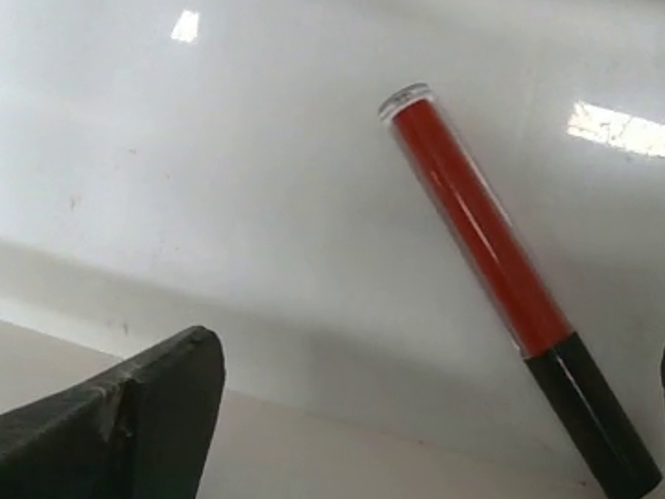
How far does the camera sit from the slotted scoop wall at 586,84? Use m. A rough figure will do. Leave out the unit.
not in view

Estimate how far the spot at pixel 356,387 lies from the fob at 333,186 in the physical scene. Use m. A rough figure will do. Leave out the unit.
not in frame

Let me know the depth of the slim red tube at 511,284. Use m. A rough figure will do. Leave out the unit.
0.17

